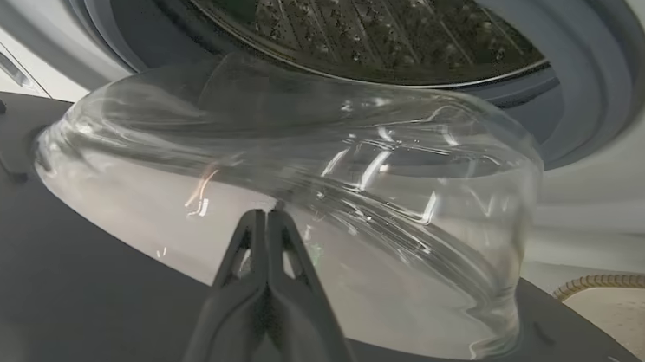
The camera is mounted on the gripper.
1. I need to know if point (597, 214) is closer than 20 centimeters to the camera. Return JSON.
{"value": false}
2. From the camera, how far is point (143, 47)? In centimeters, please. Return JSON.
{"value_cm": 29.1}
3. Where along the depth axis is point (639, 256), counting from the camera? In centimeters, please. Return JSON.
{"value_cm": 37.7}
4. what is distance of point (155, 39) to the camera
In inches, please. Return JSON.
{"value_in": 12.0}
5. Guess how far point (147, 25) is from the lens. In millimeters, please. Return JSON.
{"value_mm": 295}
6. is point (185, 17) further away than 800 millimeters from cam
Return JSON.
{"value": false}
